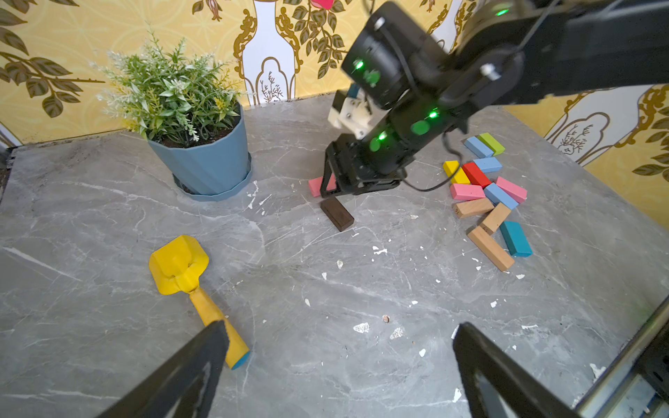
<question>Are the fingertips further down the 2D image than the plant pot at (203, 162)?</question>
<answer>Yes.</answer>
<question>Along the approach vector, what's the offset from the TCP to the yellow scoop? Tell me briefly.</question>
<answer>Roughly 0.183 m ahead of the tips.</answer>
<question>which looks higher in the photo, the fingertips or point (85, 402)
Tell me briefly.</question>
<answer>In the photo, the fingertips appear higher than point (85, 402).</answer>
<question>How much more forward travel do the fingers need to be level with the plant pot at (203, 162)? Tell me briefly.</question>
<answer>0.249 m from the fingertips.</answer>
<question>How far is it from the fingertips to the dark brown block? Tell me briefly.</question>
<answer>0.305 m away.</answer>
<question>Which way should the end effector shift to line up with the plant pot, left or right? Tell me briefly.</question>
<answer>Left.</answer>
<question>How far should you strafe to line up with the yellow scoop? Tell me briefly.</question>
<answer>About 0.210 m to the left, I think.</answer>
